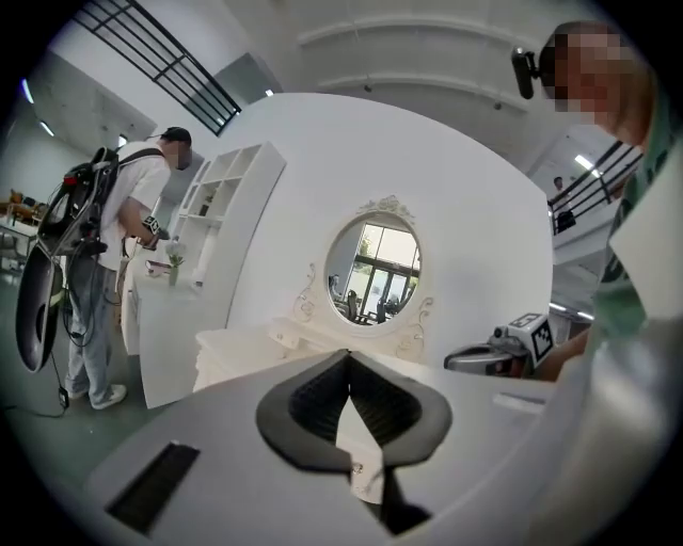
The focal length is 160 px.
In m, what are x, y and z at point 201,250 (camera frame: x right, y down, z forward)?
(-1.345, -0.205, 1.230)

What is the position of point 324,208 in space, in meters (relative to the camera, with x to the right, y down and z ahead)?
(-0.112, -0.381, 0.930)

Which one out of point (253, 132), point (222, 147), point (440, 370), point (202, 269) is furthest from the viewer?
point (222, 147)

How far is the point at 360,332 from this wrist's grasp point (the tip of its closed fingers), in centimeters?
66.3

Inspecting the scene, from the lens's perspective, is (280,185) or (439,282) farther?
(280,185)

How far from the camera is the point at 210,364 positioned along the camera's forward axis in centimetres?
43.5

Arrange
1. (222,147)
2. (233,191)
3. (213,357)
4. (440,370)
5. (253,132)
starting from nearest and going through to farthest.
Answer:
(213,357) < (440,370) < (233,191) < (253,132) < (222,147)

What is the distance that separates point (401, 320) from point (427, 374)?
0.922 feet

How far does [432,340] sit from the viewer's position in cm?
65.2

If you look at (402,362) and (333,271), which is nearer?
(402,362)

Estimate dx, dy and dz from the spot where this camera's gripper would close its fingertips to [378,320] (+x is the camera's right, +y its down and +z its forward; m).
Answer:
(0.155, 0.176, 0.623)

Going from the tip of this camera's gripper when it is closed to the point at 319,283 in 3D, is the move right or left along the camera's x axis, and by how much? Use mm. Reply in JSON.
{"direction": "left", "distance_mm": 131}

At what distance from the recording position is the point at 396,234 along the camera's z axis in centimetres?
78.9

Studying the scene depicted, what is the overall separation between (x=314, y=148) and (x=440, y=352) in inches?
61.57

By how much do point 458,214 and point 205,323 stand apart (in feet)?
5.38

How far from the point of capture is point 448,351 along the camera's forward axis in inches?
24.47

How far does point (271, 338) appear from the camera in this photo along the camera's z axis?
717mm

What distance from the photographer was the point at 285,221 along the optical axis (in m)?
1.00

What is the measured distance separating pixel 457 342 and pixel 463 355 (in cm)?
58.6

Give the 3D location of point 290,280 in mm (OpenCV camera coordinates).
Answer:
(-304, 54, 903)

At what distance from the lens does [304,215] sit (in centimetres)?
96.2

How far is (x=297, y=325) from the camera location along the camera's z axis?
2.569 feet

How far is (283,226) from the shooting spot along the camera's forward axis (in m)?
1.00

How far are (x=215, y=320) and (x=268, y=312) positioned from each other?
43.5 centimetres

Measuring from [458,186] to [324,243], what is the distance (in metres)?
0.82

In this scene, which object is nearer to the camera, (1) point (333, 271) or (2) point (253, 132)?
(1) point (333, 271)

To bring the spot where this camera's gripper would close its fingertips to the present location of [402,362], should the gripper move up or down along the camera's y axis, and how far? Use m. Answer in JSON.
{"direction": "down", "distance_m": 0.353}
